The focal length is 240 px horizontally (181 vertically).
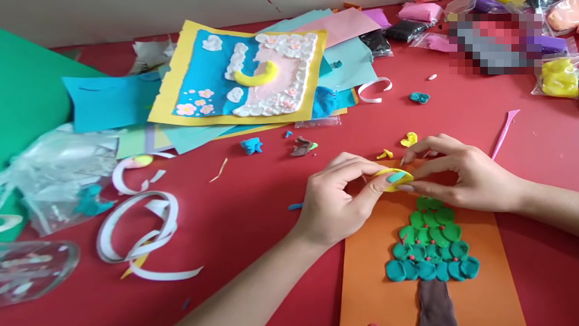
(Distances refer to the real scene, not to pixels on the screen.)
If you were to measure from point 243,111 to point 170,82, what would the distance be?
0.109m

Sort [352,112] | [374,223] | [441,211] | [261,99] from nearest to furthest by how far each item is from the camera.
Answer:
[441,211]
[374,223]
[352,112]
[261,99]

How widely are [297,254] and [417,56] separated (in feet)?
1.157

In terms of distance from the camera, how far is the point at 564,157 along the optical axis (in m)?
0.168

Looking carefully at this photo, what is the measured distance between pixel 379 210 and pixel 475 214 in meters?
0.097

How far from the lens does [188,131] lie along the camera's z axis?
439 millimetres

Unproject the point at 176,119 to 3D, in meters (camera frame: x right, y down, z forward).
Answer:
(-0.143, -0.085, 0.434)

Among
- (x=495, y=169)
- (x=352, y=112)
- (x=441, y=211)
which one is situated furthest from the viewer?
(x=352, y=112)

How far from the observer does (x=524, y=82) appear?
20.7 centimetres

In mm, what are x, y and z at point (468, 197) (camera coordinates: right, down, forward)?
(135, 43, 168)

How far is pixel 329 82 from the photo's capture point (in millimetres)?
352

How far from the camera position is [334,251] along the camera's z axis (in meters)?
0.265

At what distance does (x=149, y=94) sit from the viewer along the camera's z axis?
499 mm

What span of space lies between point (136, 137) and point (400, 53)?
411mm

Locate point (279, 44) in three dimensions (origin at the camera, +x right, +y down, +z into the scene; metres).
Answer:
(-0.023, -0.244, 0.393)

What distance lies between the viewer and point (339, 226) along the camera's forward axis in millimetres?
220

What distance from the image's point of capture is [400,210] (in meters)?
0.242

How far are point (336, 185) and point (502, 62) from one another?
304mm

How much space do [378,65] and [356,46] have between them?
0.182ft

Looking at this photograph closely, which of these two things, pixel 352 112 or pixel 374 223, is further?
pixel 352 112

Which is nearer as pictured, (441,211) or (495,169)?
(495,169)

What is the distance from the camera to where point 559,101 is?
0.181m

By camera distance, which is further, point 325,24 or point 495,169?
point 325,24
